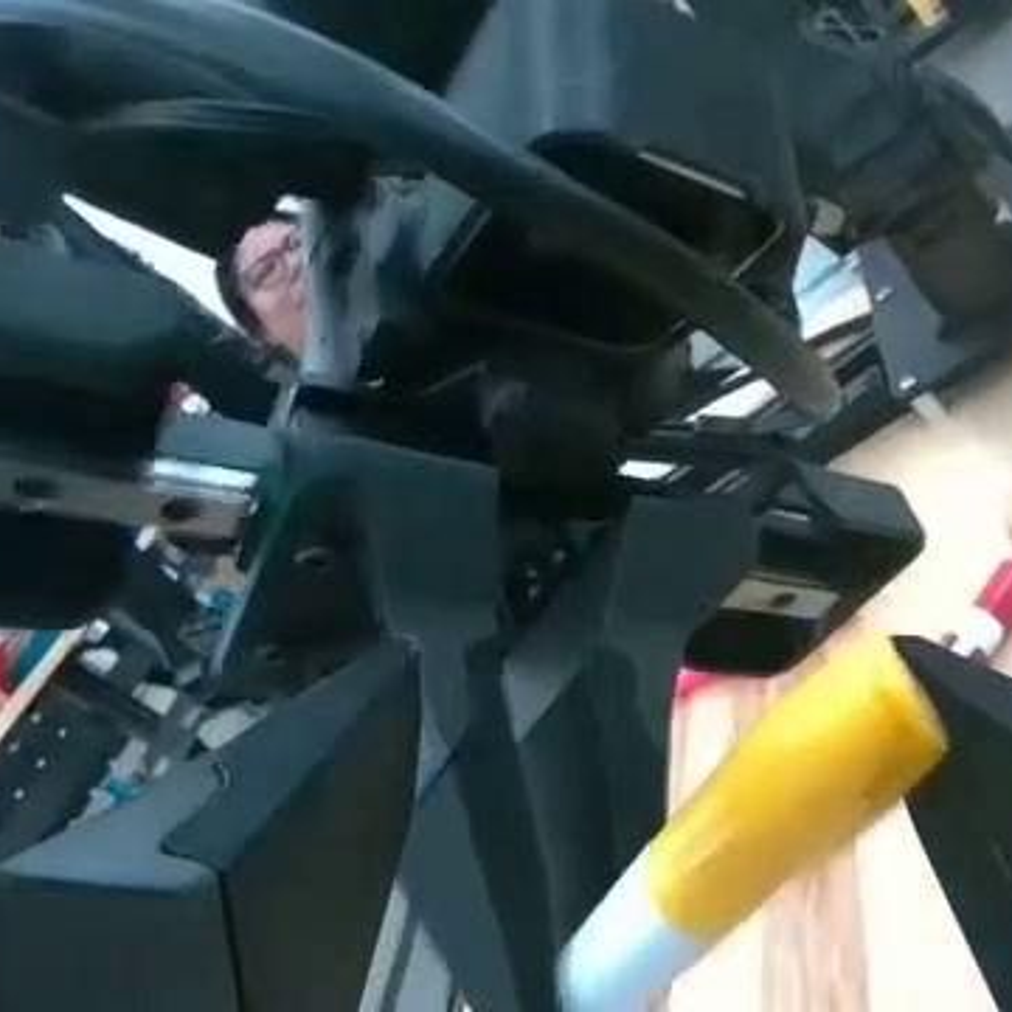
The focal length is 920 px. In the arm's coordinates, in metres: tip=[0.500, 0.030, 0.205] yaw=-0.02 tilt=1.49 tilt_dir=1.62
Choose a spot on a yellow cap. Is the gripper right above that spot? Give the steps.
Yellow cap: at (813, 774)
Spot straight below the gripper: below the image
Error right in the image: about 0.014 m
Error up in the image: about -0.026 m, ignoring height (the point only appears above the landing spot because of the viewpoint)
Image right, in the arm's axes = (cos(yaw), sin(yaw)) = (cos(-0.02), sin(-0.02)) = (1.000, -0.020)
Image up, in the arm's axes = (-sin(yaw), cos(yaw)) = (0.020, 1.000)
Move = error right * image right + error up * image up = 0.014 * (1.000, -0.020) + (-0.026) * (0.020, 1.000) = (0.013, -0.026) m
Target = tip + move = (0.500, 0.030) + (0.013, -0.026) = (0.513, 0.004) m
Distance to move = sqrt(0.013^2 + (-0.026)^2) = 0.029 m
Lined up (within 0.02 m)? 0.029 >= 0.02, so no
